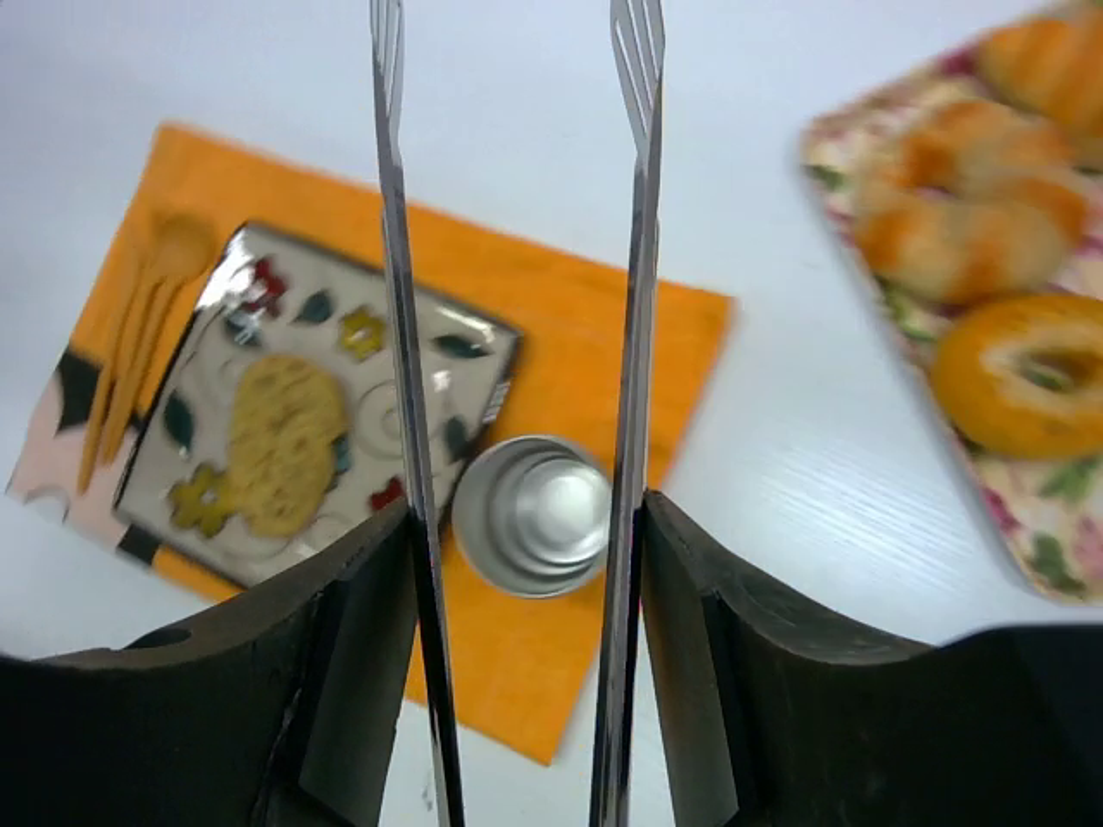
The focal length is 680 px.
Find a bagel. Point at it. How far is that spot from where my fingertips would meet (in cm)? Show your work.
Where the fingertips would meet: at (530, 506), depth ≈ 14.9 cm
Bagel: at (1017, 371), depth ≈ 32.7 cm
Forward = object depth - fingertip depth = 32.7 - 14.9 = 17.8 cm
Right of the fingertips ≈ 23.0 cm
Down from the fingertips ≈ -4.2 cm
Straight-line distance = √(forward² + right² + down²) = √(17.8² + 23.0² + (-4.2)²) = 29.4 cm
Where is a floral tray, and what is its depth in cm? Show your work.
Location: (281, 293)
Edges: (223, 574), (357, 262)
Size in pixels = √((357 - 223)² + (574 - 262)²) = 340 px
Actual size ≈ 21.0 cm
Depth = focal length × actual size / size in pixels = 680 × 21.0 / 340 = 42.0 cm
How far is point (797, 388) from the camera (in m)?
0.381
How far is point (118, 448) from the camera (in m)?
0.455
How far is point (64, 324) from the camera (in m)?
0.476
